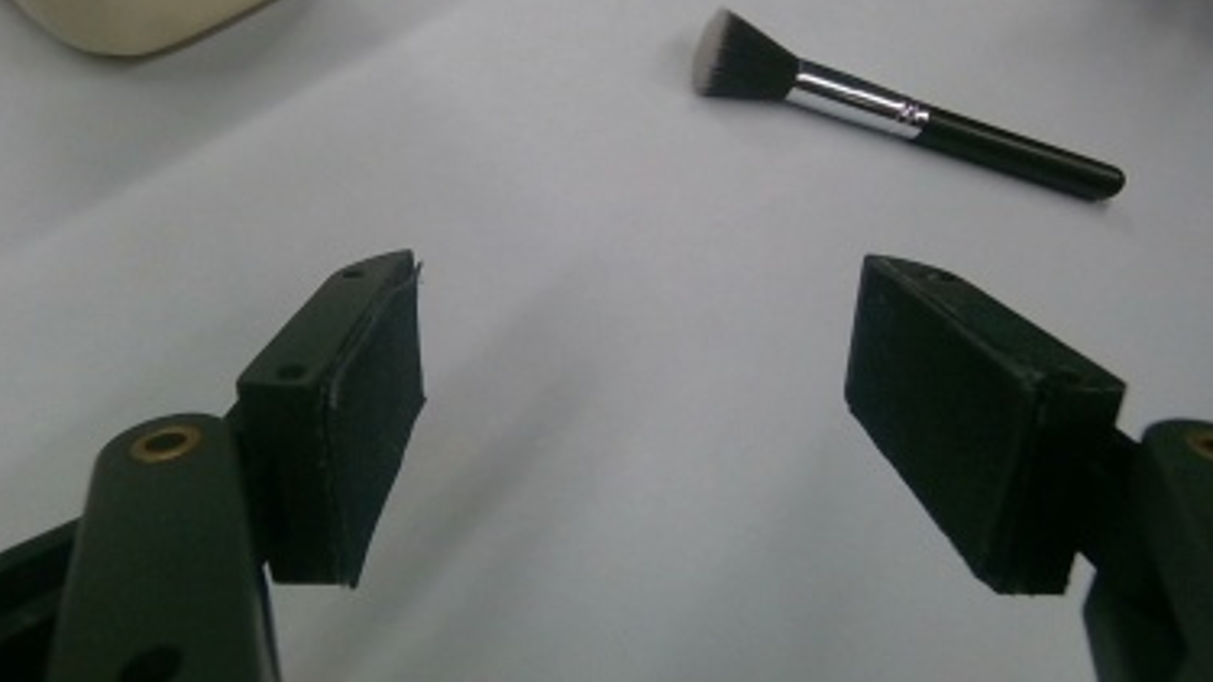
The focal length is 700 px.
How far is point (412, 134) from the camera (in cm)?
19.7
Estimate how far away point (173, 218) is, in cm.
17.0
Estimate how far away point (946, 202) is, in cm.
22.6
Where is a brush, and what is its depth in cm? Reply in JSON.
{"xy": [748, 69], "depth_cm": 21.9}
